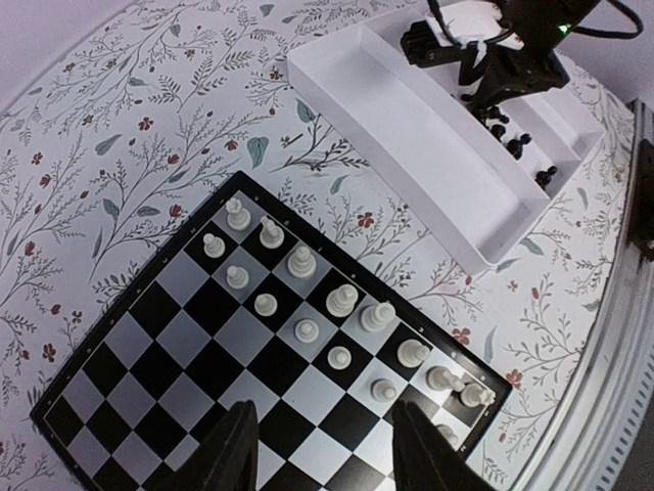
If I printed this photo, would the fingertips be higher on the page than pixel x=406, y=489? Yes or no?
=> Yes.
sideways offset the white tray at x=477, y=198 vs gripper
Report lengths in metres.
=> Around 0.139 m right.
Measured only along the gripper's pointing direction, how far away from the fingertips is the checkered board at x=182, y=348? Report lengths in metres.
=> Estimated 0.108 m.
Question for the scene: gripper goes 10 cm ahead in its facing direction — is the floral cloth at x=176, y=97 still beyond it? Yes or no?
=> yes
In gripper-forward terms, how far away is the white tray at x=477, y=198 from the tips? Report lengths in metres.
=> 0.221 m ahead.
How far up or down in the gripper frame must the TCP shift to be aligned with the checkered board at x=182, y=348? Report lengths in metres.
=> Go 0.078 m down.
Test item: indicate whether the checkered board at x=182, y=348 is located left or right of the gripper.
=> For the checkered board at x=182, y=348, it's left.
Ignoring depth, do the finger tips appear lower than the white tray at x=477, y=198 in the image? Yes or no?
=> Yes.
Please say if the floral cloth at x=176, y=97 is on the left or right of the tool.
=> Easy: left.
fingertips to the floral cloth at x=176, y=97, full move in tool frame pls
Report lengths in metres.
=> It's 0.154 m left, 0.084 m up and 0.287 m forward in the gripper's frame.
